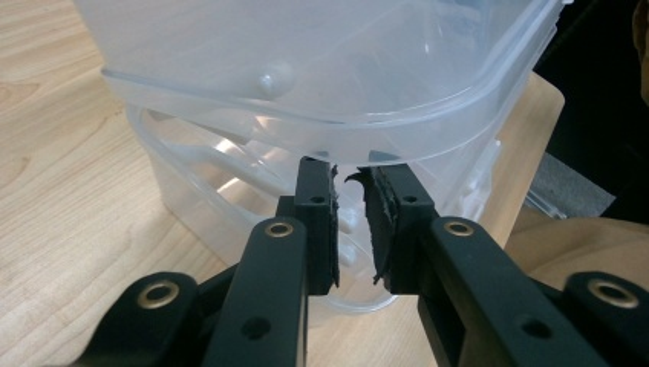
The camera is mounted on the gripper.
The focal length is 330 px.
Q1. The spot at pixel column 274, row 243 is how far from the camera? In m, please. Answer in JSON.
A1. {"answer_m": 0.071}

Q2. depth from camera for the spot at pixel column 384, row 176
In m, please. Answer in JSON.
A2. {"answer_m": 0.098}

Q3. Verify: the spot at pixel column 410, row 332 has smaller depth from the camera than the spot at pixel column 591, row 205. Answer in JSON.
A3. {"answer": true}

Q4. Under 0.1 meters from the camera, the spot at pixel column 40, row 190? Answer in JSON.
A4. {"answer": false}

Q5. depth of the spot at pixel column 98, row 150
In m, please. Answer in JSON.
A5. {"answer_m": 0.270}

